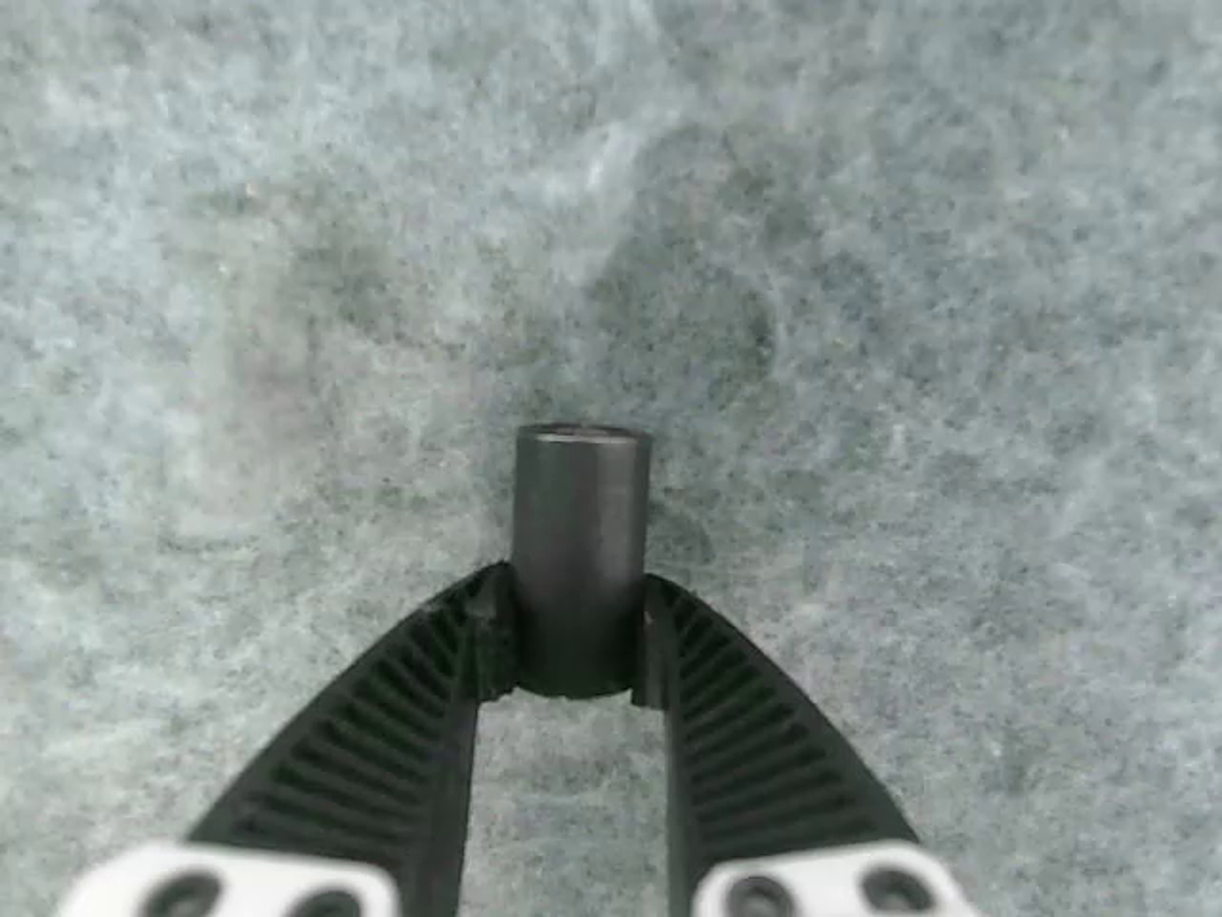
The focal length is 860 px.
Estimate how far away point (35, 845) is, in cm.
14.6
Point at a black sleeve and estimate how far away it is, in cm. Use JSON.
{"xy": [579, 505], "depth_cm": 11.4}
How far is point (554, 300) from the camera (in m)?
0.126
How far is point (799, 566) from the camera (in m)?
0.133
